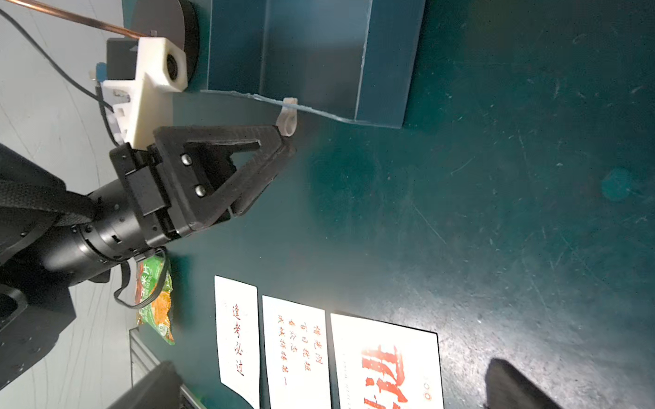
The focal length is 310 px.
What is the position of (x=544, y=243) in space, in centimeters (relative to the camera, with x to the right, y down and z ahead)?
(12.4, 2.1, 18.2)

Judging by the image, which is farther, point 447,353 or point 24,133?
point 24,133

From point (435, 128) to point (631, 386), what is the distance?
16.7 cm

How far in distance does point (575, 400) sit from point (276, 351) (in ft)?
0.869

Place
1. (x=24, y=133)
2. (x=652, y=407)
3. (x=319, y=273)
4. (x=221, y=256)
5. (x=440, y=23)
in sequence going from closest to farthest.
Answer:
1. (x=652, y=407)
2. (x=440, y=23)
3. (x=319, y=273)
4. (x=221, y=256)
5. (x=24, y=133)

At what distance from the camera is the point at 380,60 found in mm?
200

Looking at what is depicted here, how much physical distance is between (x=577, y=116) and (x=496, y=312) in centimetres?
11.5

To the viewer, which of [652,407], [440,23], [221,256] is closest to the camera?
[652,407]

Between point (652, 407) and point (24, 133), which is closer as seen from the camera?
point (652, 407)

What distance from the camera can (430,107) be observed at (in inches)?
8.74

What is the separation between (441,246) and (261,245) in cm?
20.8

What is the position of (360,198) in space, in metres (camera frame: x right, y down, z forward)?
(0.028, -0.004, 0.265)

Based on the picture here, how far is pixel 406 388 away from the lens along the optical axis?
24.3 centimetres

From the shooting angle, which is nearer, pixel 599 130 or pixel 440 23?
pixel 599 130

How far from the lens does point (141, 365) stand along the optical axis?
667mm

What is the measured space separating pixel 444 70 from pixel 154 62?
203 mm

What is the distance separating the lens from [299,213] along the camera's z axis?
0.316 meters

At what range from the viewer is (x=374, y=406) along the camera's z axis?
0.264 metres

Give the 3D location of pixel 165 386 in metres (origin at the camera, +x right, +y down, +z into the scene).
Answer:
(-0.045, 0.048, 0.087)

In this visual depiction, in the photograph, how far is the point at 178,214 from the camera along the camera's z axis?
0.675ft

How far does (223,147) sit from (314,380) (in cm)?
22.7

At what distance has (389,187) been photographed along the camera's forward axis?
246 mm

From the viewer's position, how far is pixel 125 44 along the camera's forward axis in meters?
0.227
